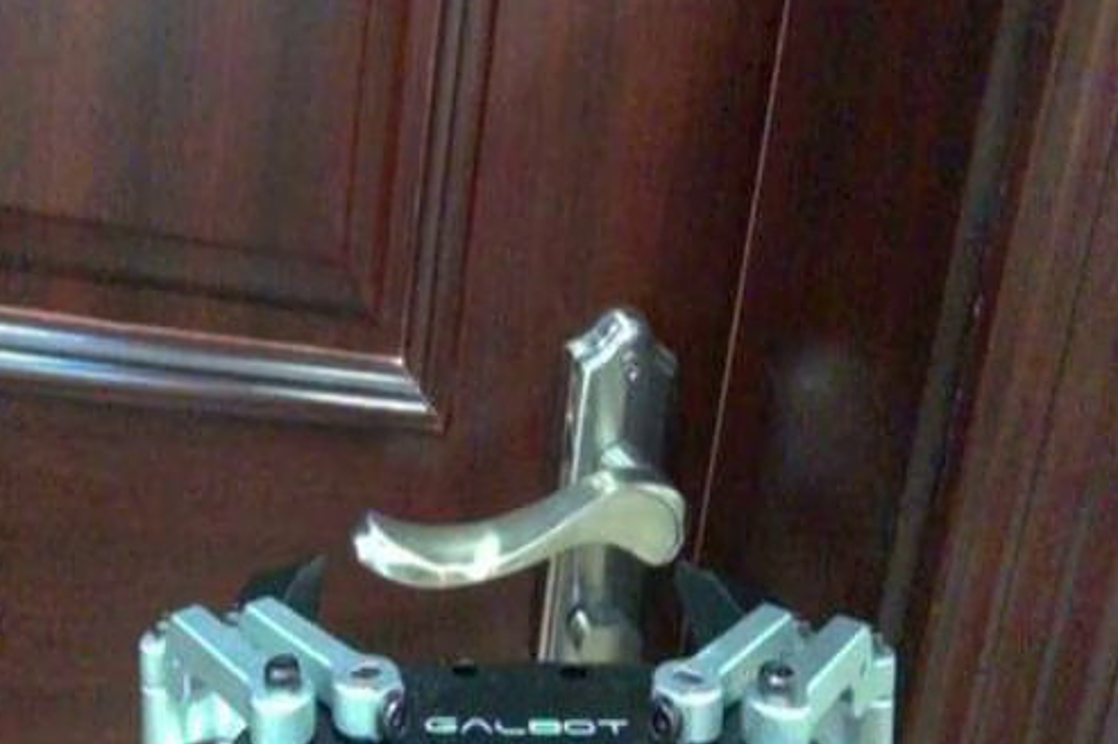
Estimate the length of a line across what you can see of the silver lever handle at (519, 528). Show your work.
Physical size ≈ 11.3 cm
Edges: (354, 547), (683, 511)
Size in pixels = √((683 - 354)² + (547 - 511)²) = 331 px
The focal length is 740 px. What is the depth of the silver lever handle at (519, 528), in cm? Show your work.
Depth = focal length · physical size / size in pixels = 740 · 11.3 / 331 = 25.3 cm
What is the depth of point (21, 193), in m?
0.242
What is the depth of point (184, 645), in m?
0.138
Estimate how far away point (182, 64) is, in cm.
24.5
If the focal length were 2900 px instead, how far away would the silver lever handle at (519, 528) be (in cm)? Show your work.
Depth = focal length · physical size / size in pixels = 2900 · 11.3 / 331 = 99.0 cm
